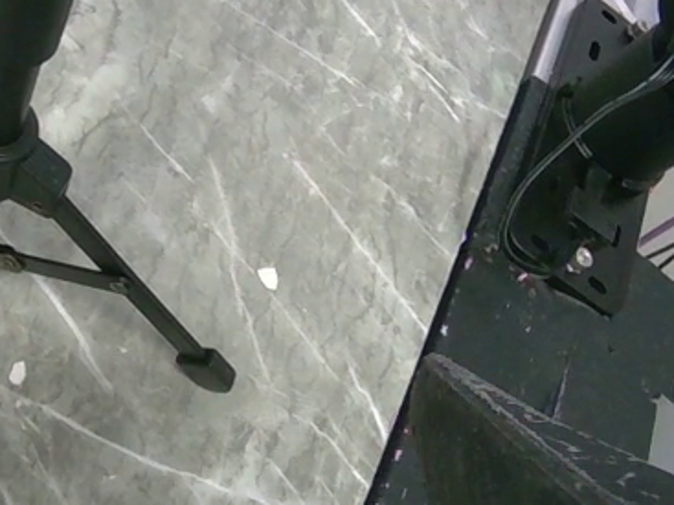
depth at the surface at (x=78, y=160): 294 millimetres.
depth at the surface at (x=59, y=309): 269 millimetres.
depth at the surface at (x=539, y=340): 374 millimetres.
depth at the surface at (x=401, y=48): 411 millimetres.
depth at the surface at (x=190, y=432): 276 millimetres.
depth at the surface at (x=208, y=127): 332 millimetres.
